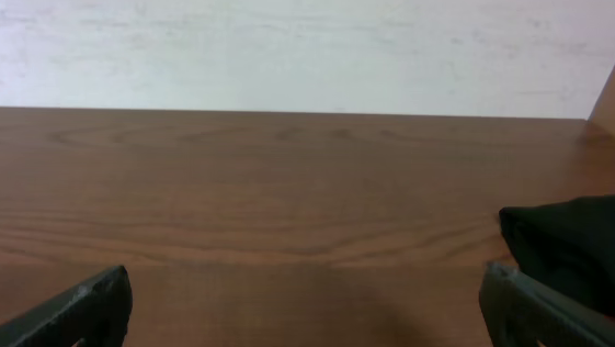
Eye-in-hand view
What depth does the camera see pixel (512, 105) at?
=> about 62.2 cm
Depth check: which is nearer the camera, pixel (329, 269) or pixel (219, 337)?
=> pixel (219, 337)
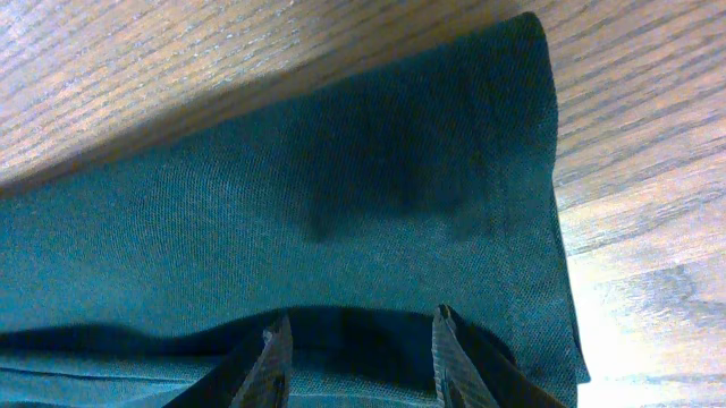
What depth does the camera see pixel (546, 306) at?
=> about 12.9 cm
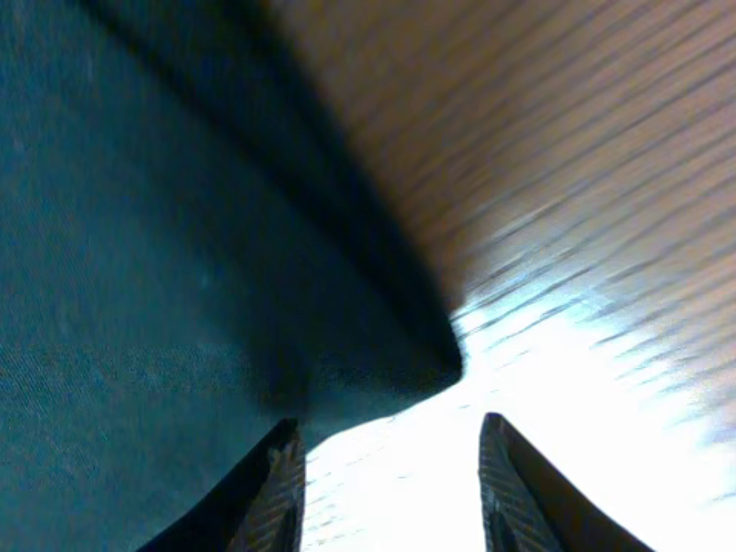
What depth does the camera see pixel (175, 439) at?
=> about 12.5 cm
